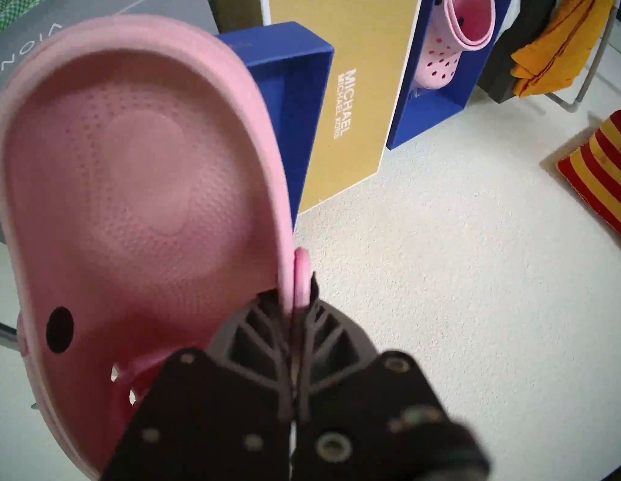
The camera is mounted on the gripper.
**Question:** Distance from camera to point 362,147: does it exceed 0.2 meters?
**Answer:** Yes

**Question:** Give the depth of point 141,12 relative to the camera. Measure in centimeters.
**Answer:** About 10.7 centimeters.

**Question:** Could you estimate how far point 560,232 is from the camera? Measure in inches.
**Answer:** About 17.0 inches from the camera.

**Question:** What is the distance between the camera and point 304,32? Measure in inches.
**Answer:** Somewhere near 5.7 inches.

